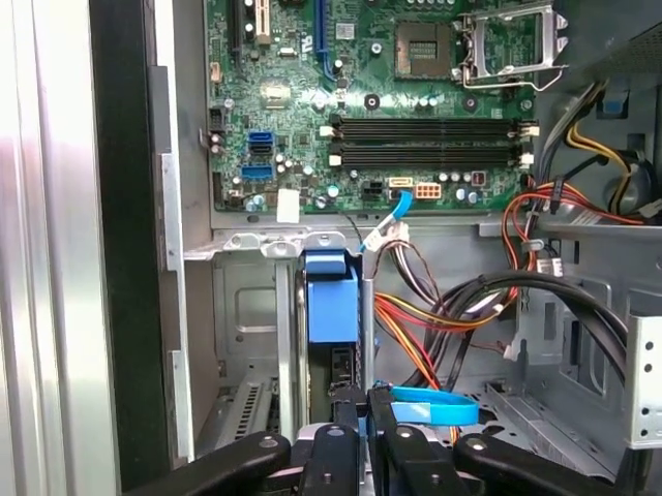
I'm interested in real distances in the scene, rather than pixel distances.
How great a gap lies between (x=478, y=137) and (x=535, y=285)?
12.1 centimetres

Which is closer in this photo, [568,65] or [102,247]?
[102,247]

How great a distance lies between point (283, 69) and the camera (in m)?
0.302

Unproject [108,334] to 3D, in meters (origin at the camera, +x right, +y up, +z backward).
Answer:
(-0.084, -0.031, -0.154)

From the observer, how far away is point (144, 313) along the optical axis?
15.4 centimetres

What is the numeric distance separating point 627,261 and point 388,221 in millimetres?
137

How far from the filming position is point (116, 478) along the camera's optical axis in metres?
0.158

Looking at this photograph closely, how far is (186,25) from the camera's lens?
25.5 centimetres

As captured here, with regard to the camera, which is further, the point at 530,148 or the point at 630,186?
the point at 630,186

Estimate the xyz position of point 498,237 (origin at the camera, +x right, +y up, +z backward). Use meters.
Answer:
(0.137, 0.013, -0.333)

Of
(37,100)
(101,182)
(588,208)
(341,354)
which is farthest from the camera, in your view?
(37,100)

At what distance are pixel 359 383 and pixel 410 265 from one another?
0.158 meters

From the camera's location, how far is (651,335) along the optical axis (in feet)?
0.586

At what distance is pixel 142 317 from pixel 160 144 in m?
0.066

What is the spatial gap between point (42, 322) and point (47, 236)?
0.229ft

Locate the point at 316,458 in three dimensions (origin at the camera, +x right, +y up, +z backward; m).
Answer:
(-0.004, -0.049, -0.097)

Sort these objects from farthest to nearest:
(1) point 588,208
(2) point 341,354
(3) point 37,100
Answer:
(3) point 37,100, (1) point 588,208, (2) point 341,354

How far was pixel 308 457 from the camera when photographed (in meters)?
0.106

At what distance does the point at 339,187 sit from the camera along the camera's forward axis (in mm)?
310

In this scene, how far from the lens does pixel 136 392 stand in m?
0.156

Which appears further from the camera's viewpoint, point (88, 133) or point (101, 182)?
point (88, 133)

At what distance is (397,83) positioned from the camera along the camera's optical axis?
1.009 ft

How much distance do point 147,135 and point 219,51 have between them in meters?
0.183
